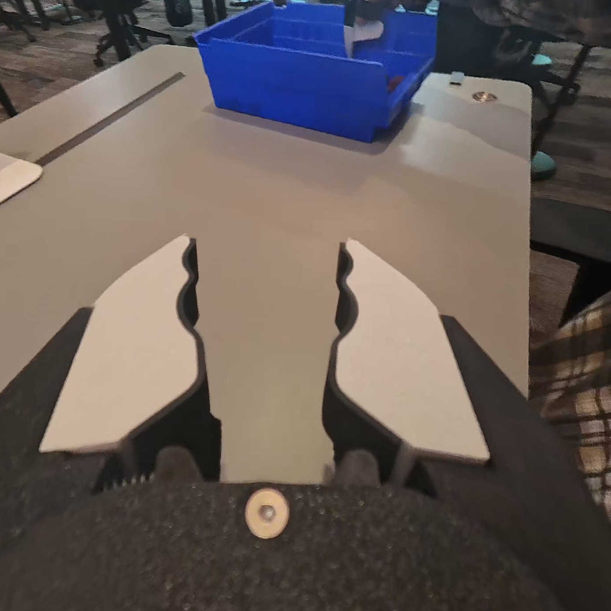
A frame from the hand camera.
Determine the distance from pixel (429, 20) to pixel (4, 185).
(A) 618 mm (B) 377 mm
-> (A) 618 mm
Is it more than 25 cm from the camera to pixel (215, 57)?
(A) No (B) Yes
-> (B) Yes
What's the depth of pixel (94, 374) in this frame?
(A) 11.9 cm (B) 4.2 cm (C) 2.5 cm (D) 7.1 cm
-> (D) 7.1 cm
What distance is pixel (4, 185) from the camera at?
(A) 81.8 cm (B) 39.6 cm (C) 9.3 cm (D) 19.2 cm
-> (B) 39.6 cm
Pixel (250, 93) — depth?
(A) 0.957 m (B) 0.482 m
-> (B) 0.482 m
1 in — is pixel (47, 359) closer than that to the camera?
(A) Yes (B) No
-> (B) No
